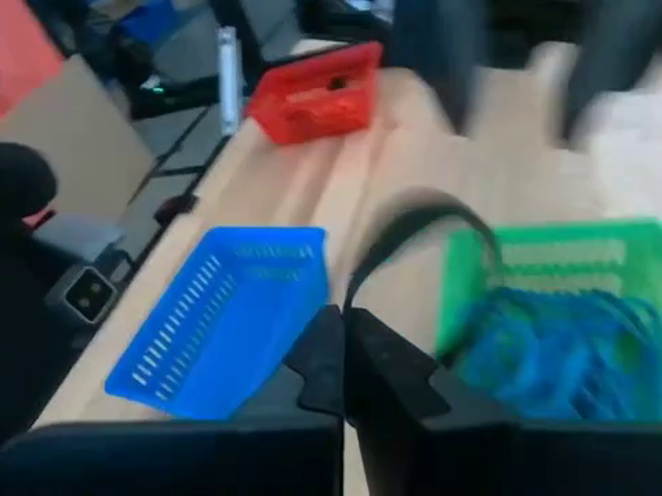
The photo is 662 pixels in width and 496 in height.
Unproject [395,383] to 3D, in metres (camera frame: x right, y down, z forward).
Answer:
(0.010, 0.021, 0.070)

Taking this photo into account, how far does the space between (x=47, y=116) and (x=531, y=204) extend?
2297 mm

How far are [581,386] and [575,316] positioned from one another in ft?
0.16

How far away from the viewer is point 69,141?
2.10 m

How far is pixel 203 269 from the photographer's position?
0.36 metres

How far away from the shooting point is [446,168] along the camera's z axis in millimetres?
424

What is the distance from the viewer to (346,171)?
472 mm

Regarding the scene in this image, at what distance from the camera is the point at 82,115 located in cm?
220.1

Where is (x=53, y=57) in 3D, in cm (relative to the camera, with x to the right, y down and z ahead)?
(-136.2, -93.6, 208.2)

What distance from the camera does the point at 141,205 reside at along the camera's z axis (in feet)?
7.59

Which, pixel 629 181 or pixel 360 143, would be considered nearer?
pixel 629 181

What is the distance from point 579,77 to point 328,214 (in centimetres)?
31.7

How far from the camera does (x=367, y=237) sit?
15.19 inches

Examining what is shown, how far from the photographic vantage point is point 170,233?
49.5 centimetres

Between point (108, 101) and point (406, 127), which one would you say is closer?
point (406, 127)

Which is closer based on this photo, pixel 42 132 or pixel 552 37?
pixel 552 37

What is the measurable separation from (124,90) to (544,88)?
26.44 inches
